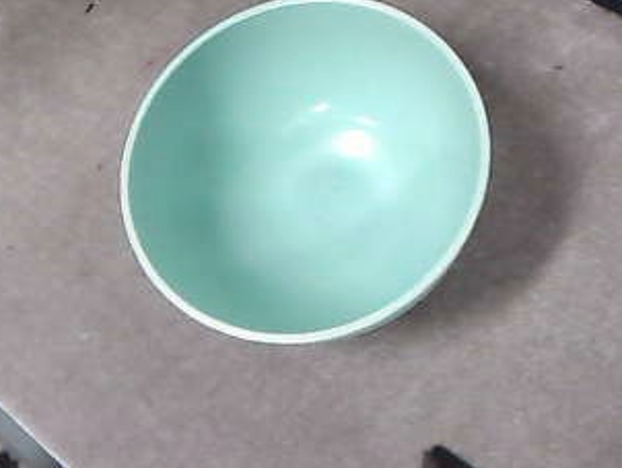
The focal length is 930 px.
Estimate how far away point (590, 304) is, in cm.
31.1
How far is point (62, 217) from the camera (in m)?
0.383
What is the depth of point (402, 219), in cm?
33.6
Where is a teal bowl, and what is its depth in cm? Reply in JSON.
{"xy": [307, 155], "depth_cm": 35.5}
